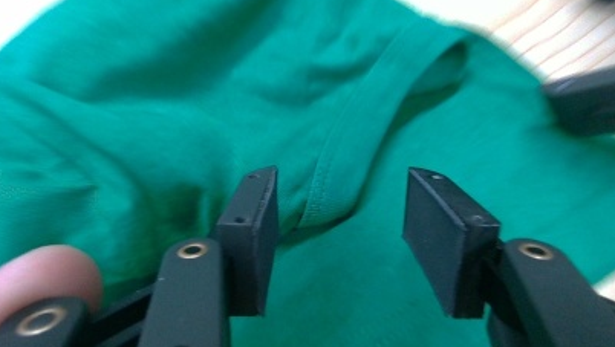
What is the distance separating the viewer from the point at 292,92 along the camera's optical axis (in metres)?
0.147

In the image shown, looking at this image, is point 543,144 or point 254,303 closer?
point 254,303

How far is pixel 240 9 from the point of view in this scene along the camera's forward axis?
0.500 ft

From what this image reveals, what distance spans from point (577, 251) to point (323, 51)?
122mm

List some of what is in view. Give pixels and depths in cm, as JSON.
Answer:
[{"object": "cloth", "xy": [143, 104], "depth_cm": 14.8}, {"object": "stitched hem", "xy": [349, 142], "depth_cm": 12.7}]

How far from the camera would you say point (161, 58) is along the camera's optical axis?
0.149 metres

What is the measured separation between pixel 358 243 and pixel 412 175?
0.034 m

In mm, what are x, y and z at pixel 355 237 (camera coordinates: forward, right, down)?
(116, 17, 22)

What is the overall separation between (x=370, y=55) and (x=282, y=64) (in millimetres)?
40

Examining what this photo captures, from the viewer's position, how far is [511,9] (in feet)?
0.578

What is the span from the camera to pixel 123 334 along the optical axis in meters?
0.060

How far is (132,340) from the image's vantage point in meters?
0.058

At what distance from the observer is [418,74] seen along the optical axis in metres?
0.136

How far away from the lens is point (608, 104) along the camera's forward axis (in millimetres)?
109

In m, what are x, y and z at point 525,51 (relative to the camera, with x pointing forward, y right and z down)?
(0.160, 0.108, -0.060)

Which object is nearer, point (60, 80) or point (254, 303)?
point (254, 303)

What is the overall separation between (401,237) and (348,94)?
2.62 inches
